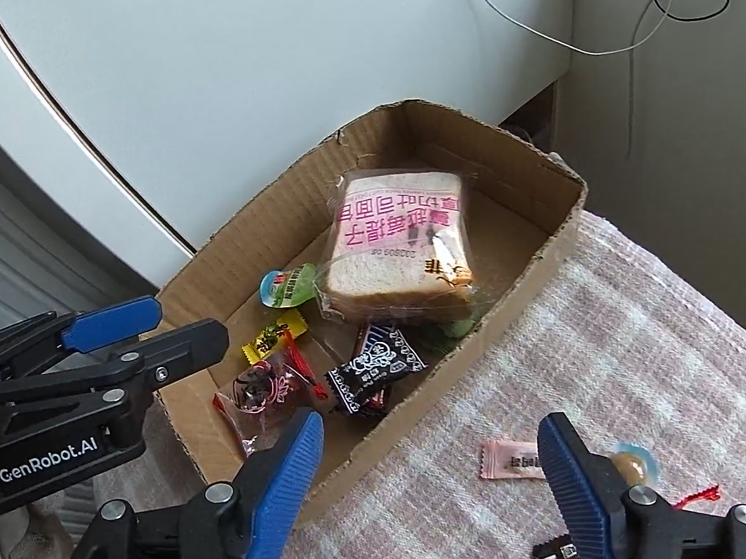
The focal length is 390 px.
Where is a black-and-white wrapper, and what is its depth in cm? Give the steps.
Pixel: (375, 370)
Endpoints: (335, 392), (409, 345)
Span in pixels = √((409 − 335)² + (392 − 345)²) = 88 px
Real span ≈ 4.7 cm
Distance = focal length × real span ÷ span in pixels = 390 × 4.7 ÷ 88 = 20.8 cm
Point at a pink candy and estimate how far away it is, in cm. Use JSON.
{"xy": [503, 458], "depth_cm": 20.0}
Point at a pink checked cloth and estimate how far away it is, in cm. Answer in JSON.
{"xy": [645, 329], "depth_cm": 21.8}
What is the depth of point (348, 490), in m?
0.205
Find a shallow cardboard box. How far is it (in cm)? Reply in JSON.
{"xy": [551, 247], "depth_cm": 18.4}
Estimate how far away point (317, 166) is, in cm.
25.6
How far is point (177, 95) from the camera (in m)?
0.187
